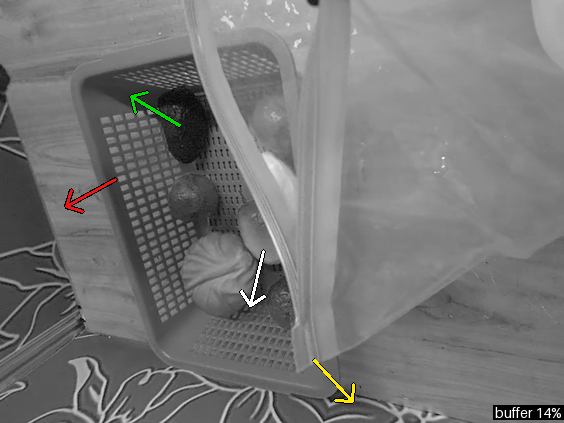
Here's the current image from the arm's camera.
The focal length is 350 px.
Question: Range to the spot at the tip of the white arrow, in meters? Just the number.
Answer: 0.521

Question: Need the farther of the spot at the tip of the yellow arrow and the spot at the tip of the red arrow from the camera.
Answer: spot at the tip of the red arrow

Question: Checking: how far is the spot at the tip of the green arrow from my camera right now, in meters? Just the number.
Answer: 0.428

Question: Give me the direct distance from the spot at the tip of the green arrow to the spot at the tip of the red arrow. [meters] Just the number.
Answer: 0.325

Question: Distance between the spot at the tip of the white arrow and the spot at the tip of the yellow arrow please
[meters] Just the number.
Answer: 0.204

